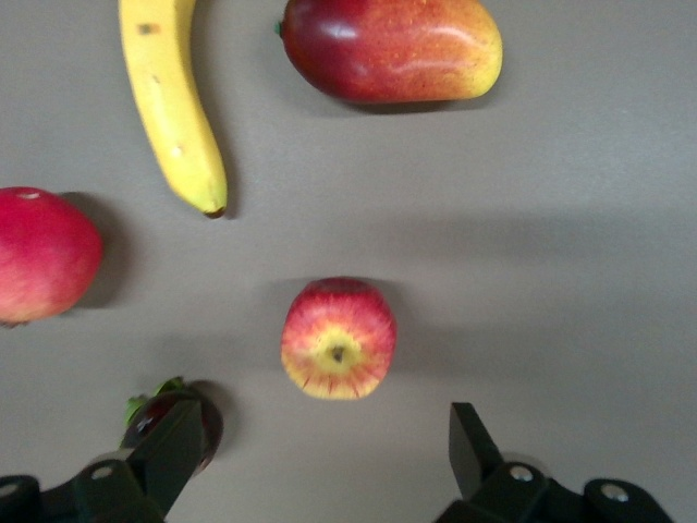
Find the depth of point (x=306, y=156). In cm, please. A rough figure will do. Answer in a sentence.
Point (x=306, y=156) lies at roughly 27 centimetres from the camera.

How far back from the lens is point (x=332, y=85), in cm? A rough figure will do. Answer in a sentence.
The distance between the lens and point (x=332, y=85) is 23 centimetres.

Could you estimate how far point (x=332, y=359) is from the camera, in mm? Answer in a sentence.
Relative to the camera, point (x=332, y=359) sits at a depth of 230 millimetres.

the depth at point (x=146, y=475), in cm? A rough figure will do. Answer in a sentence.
Seen from the camera, point (x=146, y=475) lies at a depth of 11 centimetres.

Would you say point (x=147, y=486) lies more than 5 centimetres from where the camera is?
Yes.

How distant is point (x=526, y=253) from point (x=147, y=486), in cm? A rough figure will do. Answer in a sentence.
The straight-line distance between point (x=147, y=486) and point (x=526, y=253) is 25 centimetres.

